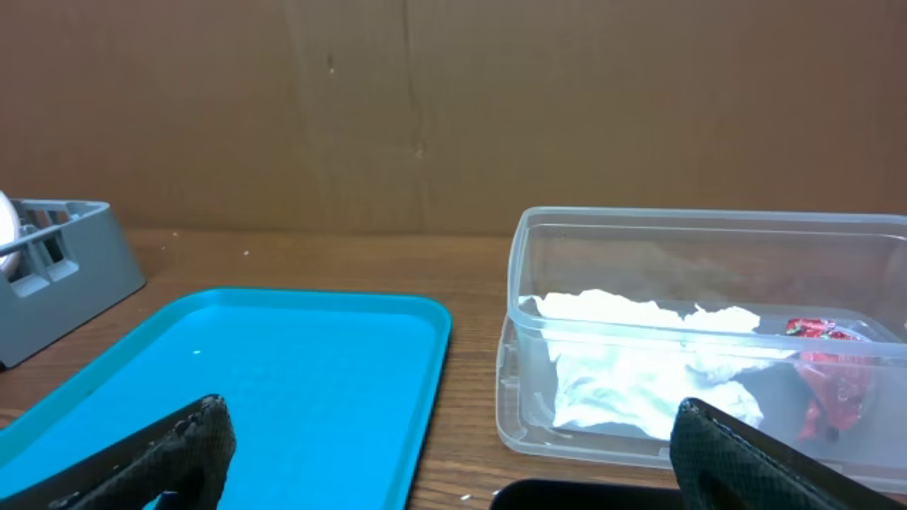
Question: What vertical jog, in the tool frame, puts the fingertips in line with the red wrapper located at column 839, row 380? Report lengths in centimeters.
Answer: It's 9.7 centimeters down.

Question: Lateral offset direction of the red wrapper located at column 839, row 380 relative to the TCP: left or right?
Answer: Looks like right.

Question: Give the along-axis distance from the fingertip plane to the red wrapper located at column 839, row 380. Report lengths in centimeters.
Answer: Approx. 12.8 centimeters.

